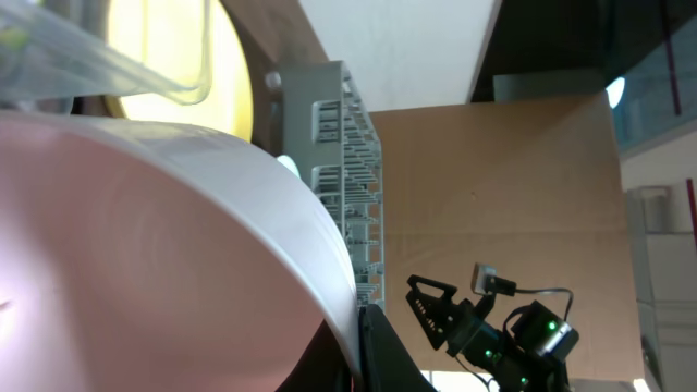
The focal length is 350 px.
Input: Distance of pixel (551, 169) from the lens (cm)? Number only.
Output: 106.1
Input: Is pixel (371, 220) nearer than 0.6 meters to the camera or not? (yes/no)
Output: No
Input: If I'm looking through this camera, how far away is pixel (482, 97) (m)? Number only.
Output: 1.126
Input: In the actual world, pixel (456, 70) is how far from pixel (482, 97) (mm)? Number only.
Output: 223
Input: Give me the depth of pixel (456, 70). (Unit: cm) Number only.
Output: 95.0
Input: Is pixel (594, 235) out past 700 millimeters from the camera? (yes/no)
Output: Yes
